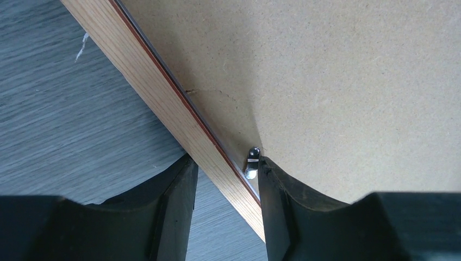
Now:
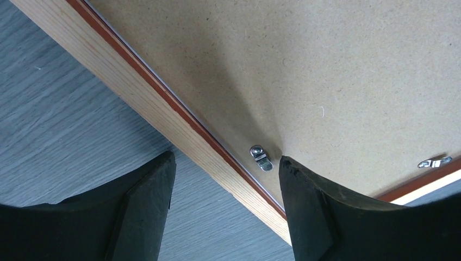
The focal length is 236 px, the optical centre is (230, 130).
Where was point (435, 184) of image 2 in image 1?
hidden
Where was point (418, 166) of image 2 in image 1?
hidden
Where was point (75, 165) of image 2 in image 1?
hidden
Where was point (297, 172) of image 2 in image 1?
on the gripper
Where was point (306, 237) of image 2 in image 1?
on the gripper
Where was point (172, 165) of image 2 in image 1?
on the gripper
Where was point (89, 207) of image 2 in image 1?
on the gripper
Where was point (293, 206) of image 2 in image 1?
on the gripper
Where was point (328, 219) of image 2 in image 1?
on the gripper
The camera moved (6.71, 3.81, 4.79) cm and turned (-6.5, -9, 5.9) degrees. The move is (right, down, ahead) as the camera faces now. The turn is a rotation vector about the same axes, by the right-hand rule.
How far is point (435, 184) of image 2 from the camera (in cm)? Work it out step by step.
Match in image 1: hidden, so can't triangulate
Depth by eye ≈ 19.0 cm
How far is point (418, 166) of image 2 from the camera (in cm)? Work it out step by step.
Match in image 1: hidden, so can't triangulate
Depth by eye ≈ 18.4 cm
